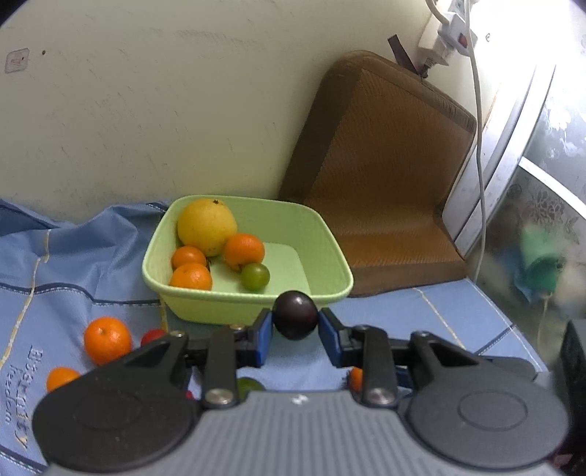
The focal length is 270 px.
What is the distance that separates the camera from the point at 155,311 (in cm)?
20.9

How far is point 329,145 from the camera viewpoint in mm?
310

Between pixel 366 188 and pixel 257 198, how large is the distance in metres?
0.158

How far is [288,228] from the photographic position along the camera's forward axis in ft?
1.099

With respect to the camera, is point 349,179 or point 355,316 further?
point 349,179

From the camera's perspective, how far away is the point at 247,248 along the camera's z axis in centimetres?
25.9

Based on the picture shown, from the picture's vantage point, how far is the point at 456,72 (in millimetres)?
322

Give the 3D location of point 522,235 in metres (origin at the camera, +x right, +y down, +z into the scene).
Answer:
(0.468, -0.033, 0.429)

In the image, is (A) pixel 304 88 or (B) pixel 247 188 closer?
(A) pixel 304 88

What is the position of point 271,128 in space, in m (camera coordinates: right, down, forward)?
(-0.033, -0.141, 0.290)

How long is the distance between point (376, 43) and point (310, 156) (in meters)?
0.177

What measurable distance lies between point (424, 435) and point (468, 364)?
4.0cm

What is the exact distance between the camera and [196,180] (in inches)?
11.60

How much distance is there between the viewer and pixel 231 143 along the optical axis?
11.13 inches

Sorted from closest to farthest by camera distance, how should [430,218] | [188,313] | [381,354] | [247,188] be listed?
1. [381,354]
2. [188,313]
3. [247,188]
4. [430,218]

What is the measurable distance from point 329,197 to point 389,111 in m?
0.143

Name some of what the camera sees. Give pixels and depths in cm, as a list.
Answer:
- small green fruit [255,276]: 24.8 cm
- dark plum [296,315]: 14.0 cm
- green basin [334,256]: 26.3 cm

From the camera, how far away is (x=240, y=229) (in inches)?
12.84
